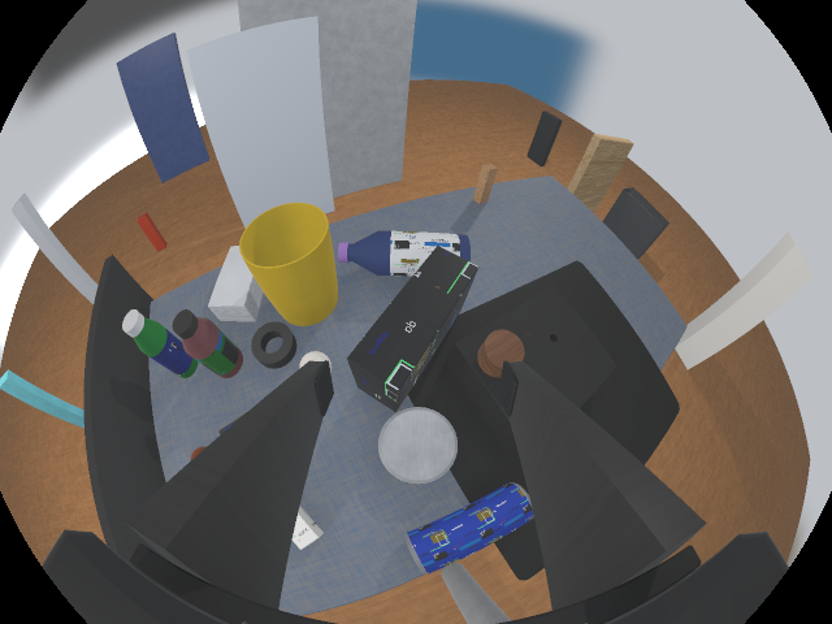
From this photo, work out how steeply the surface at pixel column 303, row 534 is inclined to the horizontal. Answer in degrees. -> 1
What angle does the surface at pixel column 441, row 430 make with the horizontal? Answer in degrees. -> 1
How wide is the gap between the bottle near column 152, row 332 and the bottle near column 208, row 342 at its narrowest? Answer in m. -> 0.031
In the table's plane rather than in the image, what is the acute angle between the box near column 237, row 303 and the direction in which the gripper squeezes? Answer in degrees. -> 86
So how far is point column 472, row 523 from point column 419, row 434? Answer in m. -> 0.110
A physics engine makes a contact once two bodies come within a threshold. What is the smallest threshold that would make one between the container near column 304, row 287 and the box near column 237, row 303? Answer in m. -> 0.026
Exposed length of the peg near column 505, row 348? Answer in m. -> 0.027
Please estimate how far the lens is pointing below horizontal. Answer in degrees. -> 59
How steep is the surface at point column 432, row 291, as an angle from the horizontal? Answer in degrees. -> 0
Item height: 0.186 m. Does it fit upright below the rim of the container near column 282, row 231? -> nope
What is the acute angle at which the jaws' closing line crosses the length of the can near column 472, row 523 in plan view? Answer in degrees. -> 24
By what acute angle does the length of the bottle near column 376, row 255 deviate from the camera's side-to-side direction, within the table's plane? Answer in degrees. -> 2
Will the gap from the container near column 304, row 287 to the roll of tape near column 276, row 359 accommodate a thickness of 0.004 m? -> yep
